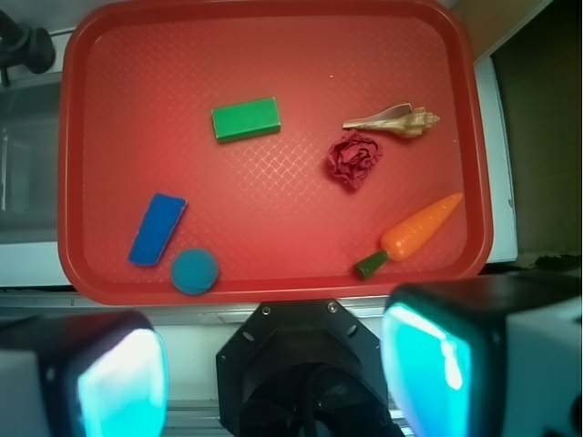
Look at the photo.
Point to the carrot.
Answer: (414, 235)
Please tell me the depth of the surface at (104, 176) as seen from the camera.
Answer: About 286 millimeters from the camera.
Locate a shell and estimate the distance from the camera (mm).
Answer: (393, 119), 284 millimeters
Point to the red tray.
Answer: (274, 37)
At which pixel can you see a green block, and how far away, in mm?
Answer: (244, 119), 282 millimeters
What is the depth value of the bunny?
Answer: I can't see the bunny here.
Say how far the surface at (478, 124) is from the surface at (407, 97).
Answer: About 74 millimeters apart.
